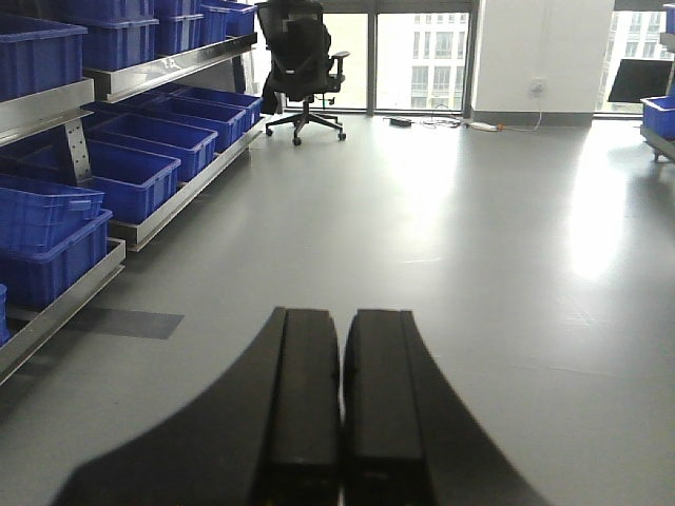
Q1. Give me the direct distance from point <124, 296> to point <524, 249>. I need it in feet. Use a full sentence.
A1. Measured point to point, point <124, 296> and point <524, 249> are 5.2 feet apart.

Q2. Please compare point <20, 355> and point <524, 249> and say which is nearer to the camera. Use a full sentence.
A2. Looking at point <20, 355> and point <524, 249>, what sits nearer the lens is point <20, 355>.

Q3. Tell me if point <325, 279> is nearer to the camera than 2.9 feet.
A3. No.

Q4. Point <610, 283> or point <630, 160>: which one is nearer the camera? Use a full sentence.
A4. Point <610, 283> and point <630, 160> differ in depth, and the closer of them is point <610, 283>.

Q5. How much distance separates the camera from point <124, 296>? I need it in feet. Use a full sentence.
A5. The depth of point <124, 296> is 6.2 feet.

